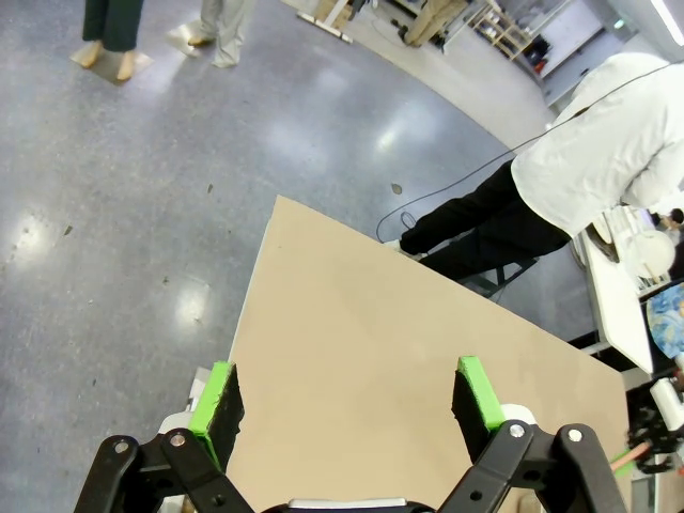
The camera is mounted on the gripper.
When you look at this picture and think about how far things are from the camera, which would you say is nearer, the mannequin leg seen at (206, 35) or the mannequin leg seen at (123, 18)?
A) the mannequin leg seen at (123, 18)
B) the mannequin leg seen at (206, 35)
A)

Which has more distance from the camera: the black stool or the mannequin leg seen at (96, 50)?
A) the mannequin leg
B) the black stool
B)

